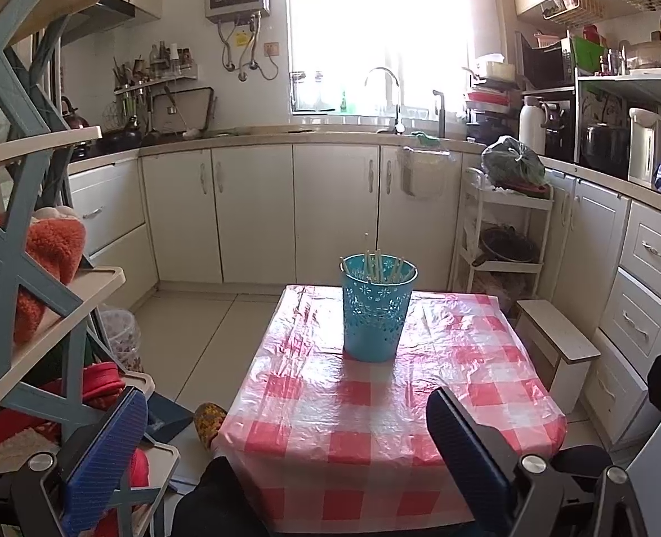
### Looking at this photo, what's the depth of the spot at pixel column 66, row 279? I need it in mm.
280 millimetres.

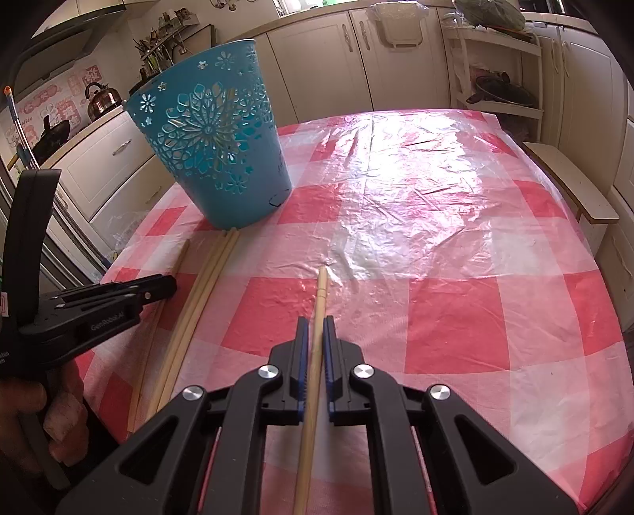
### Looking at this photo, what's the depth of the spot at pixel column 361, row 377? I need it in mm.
75 millimetres.

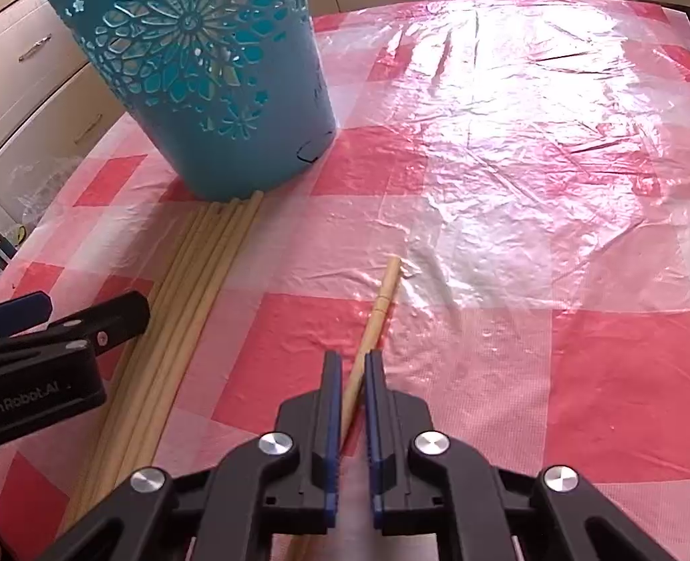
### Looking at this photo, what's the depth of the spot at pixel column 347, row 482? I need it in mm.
112 millimetres.

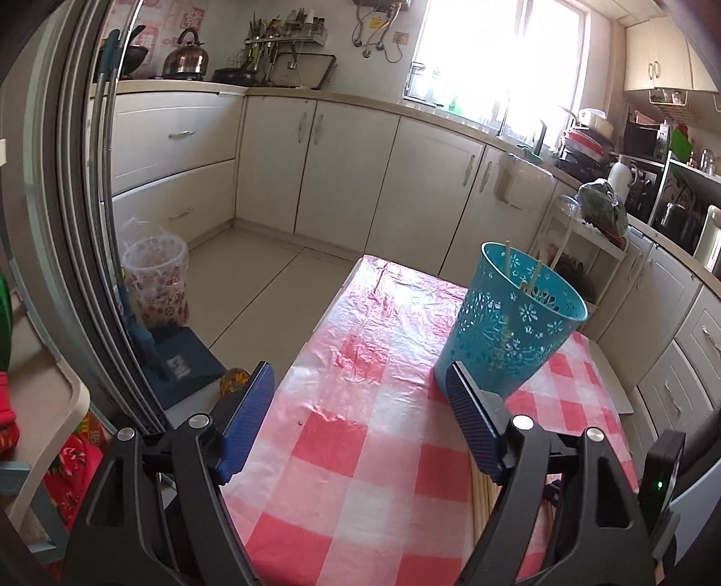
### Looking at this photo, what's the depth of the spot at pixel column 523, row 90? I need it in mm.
1152 millimetres.

